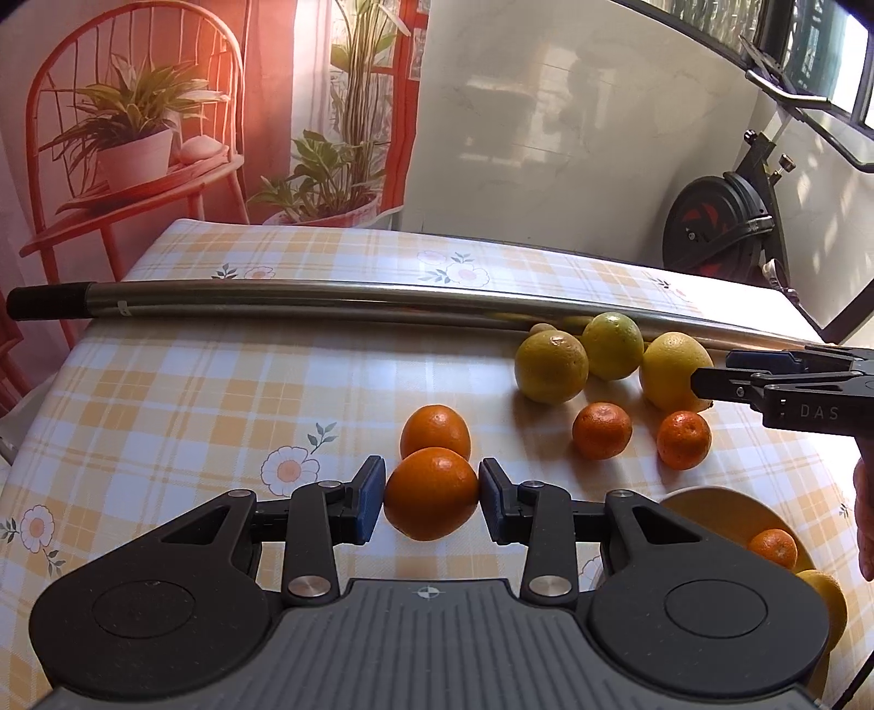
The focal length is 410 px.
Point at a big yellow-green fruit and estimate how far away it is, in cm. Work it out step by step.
Location: (550, 358)
Edges: (551, 330), (551, 403)
Size in the image = 403 - 330 = 73 px
True size ~ 4.4 cm
Distance from the camera = focal length * true size / size in the image = 410 * 4.4 / 73 = 24.7 cm
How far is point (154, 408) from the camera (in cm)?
21.0
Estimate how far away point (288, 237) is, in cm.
37.1
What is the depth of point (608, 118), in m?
1.092
